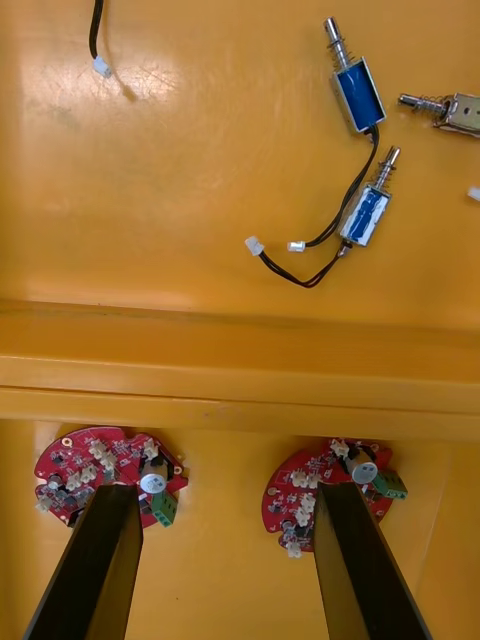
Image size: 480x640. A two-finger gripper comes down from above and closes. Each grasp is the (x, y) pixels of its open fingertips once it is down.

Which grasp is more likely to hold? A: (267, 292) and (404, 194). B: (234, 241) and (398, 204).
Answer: B

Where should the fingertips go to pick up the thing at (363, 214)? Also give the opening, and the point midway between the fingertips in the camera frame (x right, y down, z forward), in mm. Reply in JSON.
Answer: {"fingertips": [[242, 250], [400, 187]], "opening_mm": 90, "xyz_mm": [48, -49, 210]}

